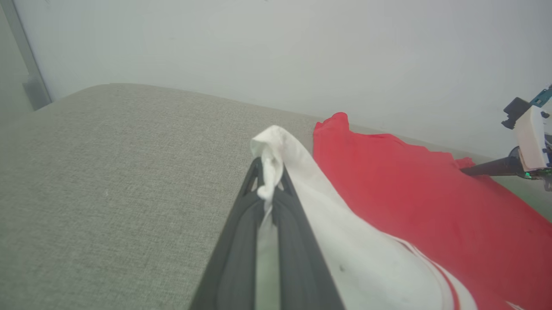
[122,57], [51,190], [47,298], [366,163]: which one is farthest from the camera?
[122,57]

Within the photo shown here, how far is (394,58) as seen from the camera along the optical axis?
1.583 ft

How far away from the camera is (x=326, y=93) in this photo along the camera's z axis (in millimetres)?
542

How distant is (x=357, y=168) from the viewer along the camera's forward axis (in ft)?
0.882

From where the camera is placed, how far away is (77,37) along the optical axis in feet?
1.648

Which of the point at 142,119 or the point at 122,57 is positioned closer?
the point at 142,119

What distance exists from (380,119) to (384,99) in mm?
60

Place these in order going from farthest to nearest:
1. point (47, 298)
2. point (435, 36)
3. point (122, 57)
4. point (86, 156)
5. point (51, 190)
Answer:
point (122, 57), point (435, 36), point (86, 156), point (51, 190), point (47, 298)

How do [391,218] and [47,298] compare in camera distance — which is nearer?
[47,298]

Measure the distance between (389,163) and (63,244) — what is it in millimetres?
345

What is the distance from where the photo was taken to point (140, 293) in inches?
5.22

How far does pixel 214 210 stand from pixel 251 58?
0.416 m

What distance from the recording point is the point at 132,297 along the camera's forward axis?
0.130 metres

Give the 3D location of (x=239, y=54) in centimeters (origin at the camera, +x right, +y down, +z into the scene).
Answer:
(-8.3, -22.0, 50.2)

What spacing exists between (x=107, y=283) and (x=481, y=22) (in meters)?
0.720

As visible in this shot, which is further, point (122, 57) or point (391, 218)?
point (122, 57)

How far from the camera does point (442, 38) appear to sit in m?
0.451

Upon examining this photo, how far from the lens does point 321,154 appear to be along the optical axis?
0.916 ft

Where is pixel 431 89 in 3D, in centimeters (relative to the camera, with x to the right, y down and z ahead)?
(38.7, -14.4, 51.7)

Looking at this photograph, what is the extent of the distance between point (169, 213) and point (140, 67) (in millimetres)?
513

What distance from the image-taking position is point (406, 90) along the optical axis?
1.716ft

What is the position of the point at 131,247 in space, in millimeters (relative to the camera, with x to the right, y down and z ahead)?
(-106, 74, 153)

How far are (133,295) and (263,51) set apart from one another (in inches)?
19.23
